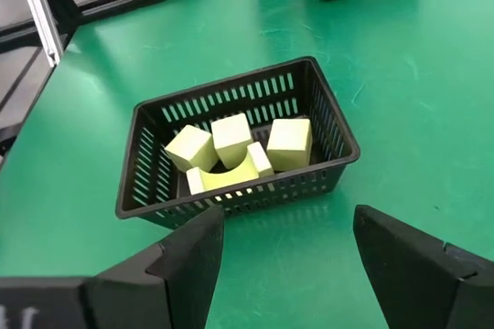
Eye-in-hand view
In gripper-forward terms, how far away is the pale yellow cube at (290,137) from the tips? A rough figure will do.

11 centimetres.

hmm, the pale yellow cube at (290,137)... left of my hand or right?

My answer: right.

